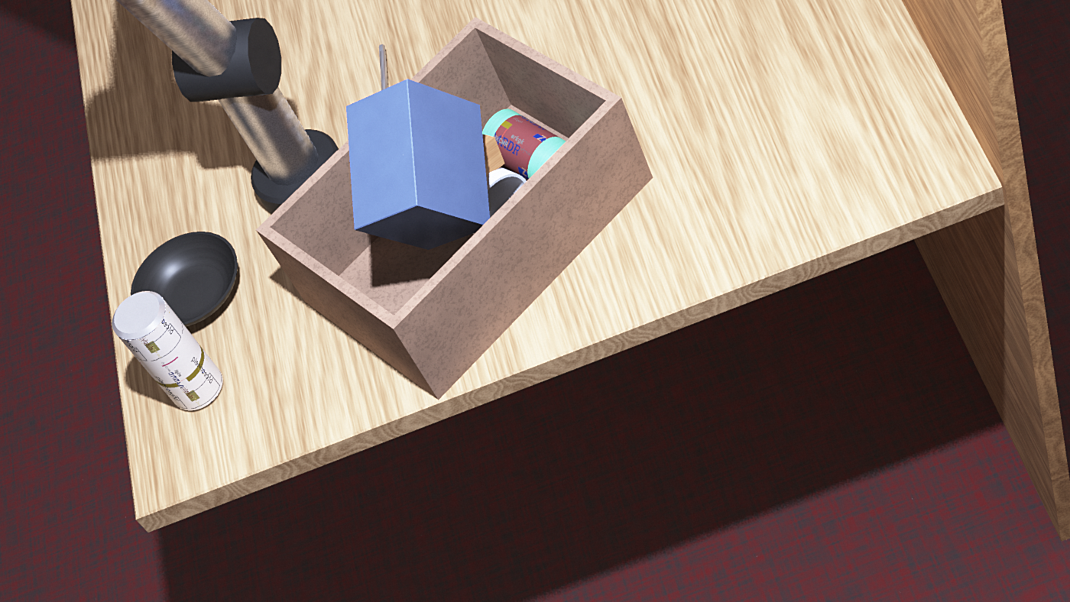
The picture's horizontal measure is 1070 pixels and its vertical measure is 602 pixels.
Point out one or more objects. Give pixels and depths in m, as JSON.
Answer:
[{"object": "box", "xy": [417, 165], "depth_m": 1.671}, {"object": "can", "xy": [167, 350], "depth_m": 1.749}]

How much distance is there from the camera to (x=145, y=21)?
1672mm

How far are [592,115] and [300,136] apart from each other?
32.3 centimetres

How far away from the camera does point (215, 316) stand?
6.192 ft

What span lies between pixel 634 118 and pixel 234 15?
0.526 m

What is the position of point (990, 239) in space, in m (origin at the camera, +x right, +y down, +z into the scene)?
(0.450, -0.061, 1.880)

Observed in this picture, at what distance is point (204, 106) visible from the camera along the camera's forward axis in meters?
2.064

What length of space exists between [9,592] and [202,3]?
122.1 cm

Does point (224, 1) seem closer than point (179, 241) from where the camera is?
No

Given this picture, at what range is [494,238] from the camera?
66.81 inches

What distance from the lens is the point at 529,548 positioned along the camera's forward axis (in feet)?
7.965

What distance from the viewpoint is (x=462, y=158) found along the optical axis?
1.723 m

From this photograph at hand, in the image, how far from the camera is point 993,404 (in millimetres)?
2350

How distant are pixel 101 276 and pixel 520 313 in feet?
4.325

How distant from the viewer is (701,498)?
2395 mm

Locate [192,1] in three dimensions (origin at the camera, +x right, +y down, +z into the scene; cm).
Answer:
(-30.3, -26.4, 168.3)

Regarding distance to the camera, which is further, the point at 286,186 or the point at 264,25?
the point at 286,186
